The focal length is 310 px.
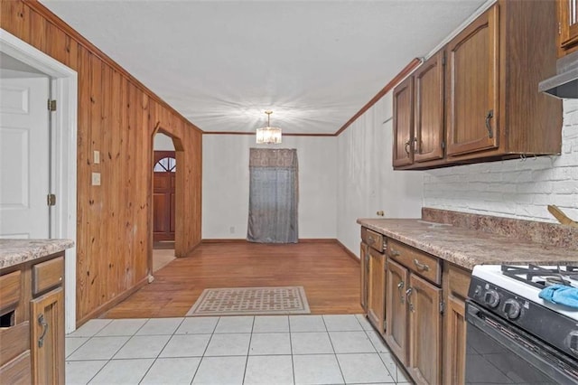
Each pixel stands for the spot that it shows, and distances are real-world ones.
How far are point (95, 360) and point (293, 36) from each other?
2688mm

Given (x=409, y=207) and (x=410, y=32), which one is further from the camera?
(x=409, y=207)

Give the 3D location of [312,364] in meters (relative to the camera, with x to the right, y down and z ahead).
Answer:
(0.15, 1.13, 2.01)

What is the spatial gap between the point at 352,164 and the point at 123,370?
4.28 meters

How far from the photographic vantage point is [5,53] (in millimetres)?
1865

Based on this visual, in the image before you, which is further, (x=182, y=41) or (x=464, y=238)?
(x=182, y=41)

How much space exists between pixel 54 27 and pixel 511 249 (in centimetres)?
312

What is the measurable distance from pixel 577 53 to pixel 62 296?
2270 mm

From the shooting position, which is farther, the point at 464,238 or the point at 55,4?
the point at 55,4

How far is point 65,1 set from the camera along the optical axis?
6.45 ft

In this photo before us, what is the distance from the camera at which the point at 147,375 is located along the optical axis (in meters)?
1.89

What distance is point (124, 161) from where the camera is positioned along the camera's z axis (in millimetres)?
3209

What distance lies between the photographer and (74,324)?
242 cm

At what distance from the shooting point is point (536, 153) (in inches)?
57.2

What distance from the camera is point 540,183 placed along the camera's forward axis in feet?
5.16

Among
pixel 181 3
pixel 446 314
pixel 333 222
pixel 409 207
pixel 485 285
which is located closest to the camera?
pixel 485 285

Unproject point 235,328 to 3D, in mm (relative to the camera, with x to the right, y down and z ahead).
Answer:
(-443, 1120, 2523)

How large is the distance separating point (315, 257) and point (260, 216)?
174 centimetres

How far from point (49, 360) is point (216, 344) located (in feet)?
3.88

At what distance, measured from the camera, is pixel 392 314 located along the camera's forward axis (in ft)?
6.40

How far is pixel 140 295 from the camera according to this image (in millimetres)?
3324

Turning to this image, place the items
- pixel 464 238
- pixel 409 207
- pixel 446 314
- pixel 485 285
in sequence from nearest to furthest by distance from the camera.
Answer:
pixel 485 285, pixel 446 314, pixel 464 238, pixel 409 207

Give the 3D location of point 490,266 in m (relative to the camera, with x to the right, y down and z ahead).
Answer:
(0.72, 0.26, 1.10)
